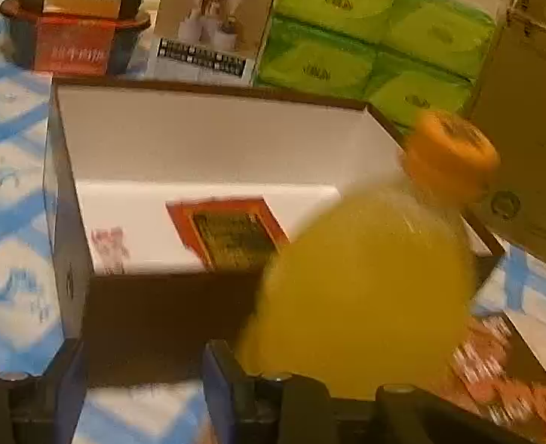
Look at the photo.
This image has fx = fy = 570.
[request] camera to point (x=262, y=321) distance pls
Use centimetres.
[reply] approximately 22 centimetres
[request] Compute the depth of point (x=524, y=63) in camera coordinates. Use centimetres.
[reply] approximately 60 centimetres
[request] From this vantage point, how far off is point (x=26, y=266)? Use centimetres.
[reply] approximately 42 centimetres
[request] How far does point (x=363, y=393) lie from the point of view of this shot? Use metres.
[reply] approximately 0.21 metres
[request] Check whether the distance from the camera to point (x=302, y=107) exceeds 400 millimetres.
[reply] yes
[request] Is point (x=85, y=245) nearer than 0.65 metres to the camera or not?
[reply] yes
